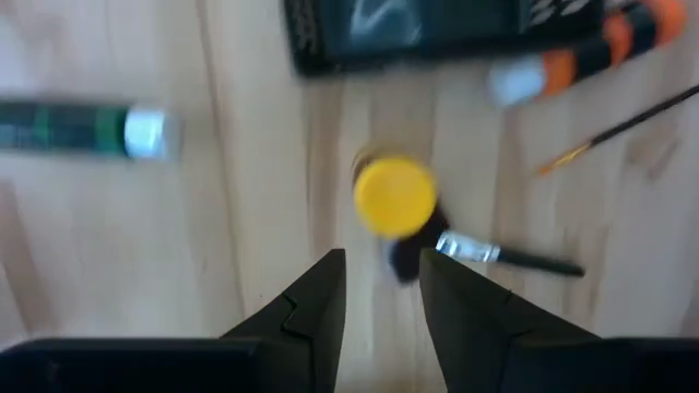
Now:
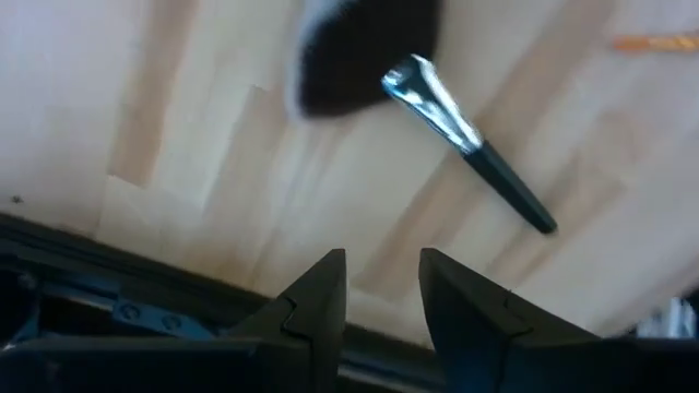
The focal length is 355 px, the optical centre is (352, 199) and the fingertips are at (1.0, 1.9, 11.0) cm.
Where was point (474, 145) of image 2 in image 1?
[495, 255]
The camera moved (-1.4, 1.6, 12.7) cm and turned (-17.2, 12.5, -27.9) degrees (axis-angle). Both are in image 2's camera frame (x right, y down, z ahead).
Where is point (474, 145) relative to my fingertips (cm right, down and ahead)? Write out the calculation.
Same point in image 1: (495, 255)
Lens distortion: small
Without the rotation = (495, 255) rotated by (17.2, -12.5, 27.9) degrees = (397, 189)
Disparity in x = 397 − 474 = -77 px
Pixels from centre = 397 − 352 = 45 px
Depth = (focal length × move right − pixels from centre × move ahead) / disparity = (355 × (-1.4) − 45 × 12.7) / (-77) = (-497 − 571.5) / (-77) = -1068.5 / (-77) = 13.9 cm
Right of the camera = (x − centre x) × depth / focal length = (474 − 352) × 13.9 / 355 = 4.8 cm
Down from the camera = (y − centre y) × depth / focal length = (145 − 199) × 13.9 / 355 = -2.1 cm
Offset = (right, down, depth) − fingertips = (4.8, -2.1, 13.9) − (1.0, 1.9, 11.0) = (3.8, -4.0, 2.9) cm
Would closing now pinch that exact spot? no
